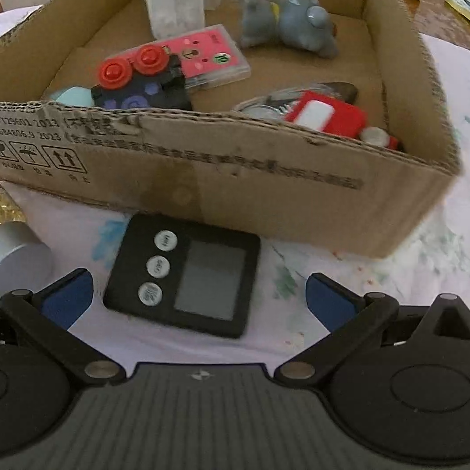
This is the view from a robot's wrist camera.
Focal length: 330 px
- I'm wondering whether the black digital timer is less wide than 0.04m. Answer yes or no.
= no
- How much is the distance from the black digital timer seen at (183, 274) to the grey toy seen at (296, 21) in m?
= 0.177
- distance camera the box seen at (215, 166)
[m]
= 0.119
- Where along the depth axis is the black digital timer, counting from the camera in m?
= 0.151
